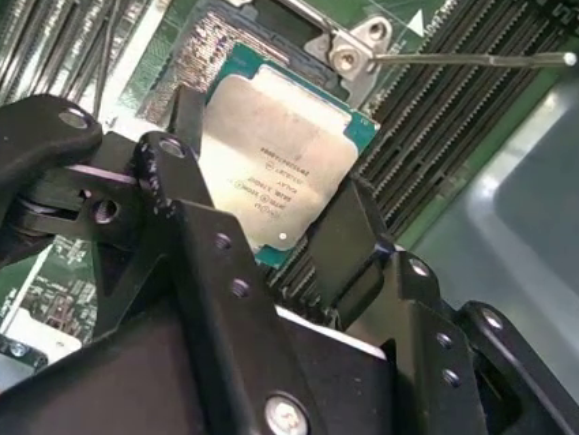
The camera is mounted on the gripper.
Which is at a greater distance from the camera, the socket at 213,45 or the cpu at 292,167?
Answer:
the socket
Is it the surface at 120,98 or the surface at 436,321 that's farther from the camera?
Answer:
the surface at 120,98
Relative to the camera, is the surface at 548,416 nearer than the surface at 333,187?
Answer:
yep
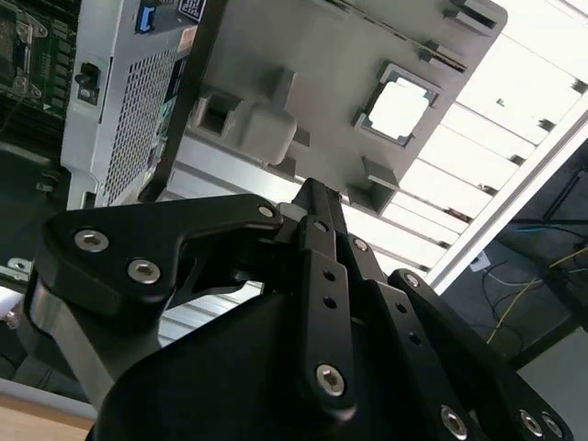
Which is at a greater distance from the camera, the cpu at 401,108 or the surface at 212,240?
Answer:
the cpu at 401,108
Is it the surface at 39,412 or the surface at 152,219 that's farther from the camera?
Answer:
the surface at 39,412
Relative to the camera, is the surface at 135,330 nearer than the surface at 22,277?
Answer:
yep
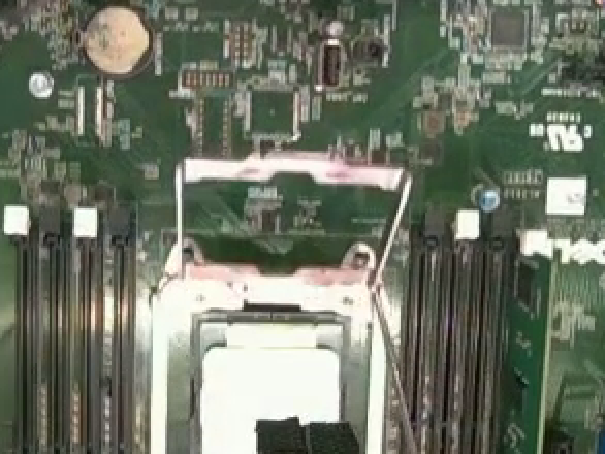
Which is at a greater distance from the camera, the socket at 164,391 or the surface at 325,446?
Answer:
the socket at 164,391
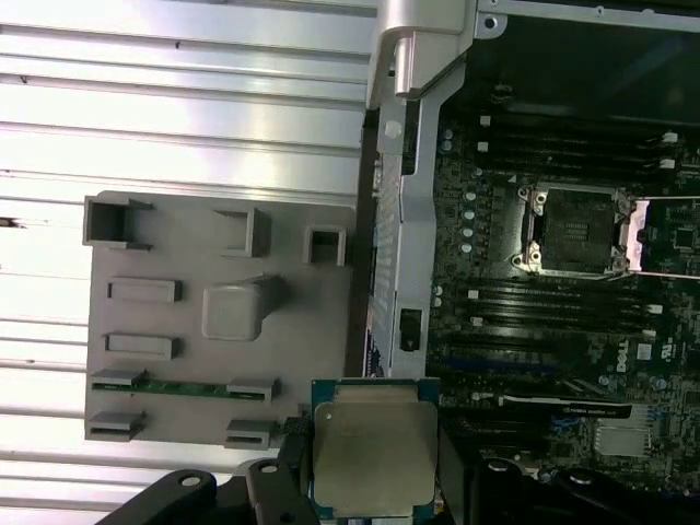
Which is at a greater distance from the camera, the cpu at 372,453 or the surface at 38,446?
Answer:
the surface at 38,446
